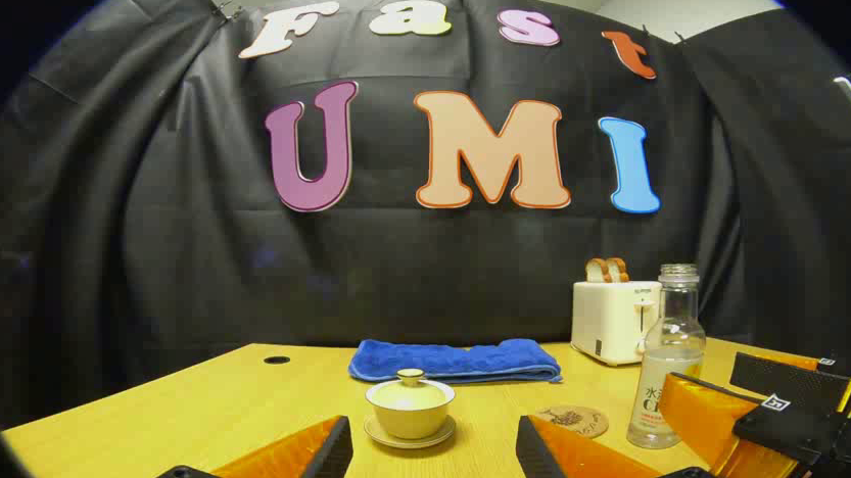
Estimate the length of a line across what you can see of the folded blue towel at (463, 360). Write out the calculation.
Real size ≈ 34.0 cm
Opposite edges: (350, 362), (556, 360)
Size in pixels = √((556 − 350)² + (362 − 360)²) = 206 px
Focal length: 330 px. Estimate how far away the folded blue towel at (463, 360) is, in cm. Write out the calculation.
Depth = focal length × real size ÷ size in pixels = 330 × 34.0 ÷ 206 = 54.5 cm
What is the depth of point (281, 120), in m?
0.64
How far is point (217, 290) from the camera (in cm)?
67.4
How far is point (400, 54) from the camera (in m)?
0.65
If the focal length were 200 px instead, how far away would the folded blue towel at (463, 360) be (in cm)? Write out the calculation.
Depth = focal length × real size ÷ size in pixels = 200 × 34.0 ÷ 206 = 33.0 cm
